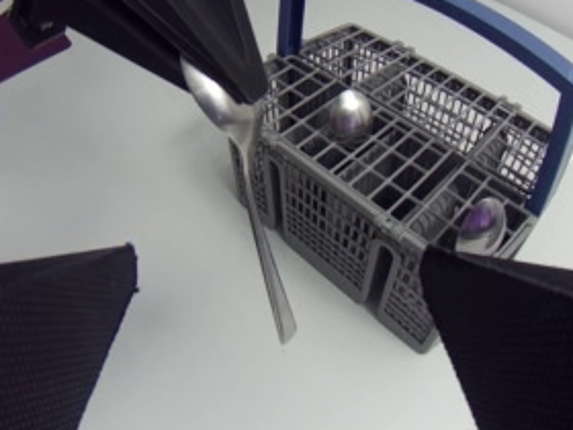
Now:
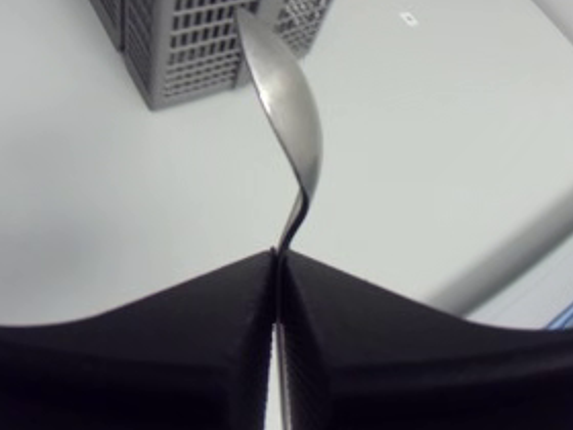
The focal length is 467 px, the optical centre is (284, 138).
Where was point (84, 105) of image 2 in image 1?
[357, 372]
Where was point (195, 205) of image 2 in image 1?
hidden
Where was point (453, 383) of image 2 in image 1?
on the gripper
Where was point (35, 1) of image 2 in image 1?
[238, 268]
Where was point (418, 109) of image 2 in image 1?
out of view
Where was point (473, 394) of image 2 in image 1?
on the gripper
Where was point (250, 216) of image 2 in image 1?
hidden
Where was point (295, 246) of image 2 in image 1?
out of view
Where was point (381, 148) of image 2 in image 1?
out of view
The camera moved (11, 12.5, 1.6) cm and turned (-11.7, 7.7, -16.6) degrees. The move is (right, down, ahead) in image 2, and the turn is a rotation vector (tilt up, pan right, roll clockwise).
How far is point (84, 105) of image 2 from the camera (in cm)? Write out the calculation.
In image 1: (357, 372)
Lens distortion: too large to triangulate
Depth: about 30.6 cm
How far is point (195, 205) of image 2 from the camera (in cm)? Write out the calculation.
In image 1: hidden, so can't triangulate
Depth: about 28.9 cm
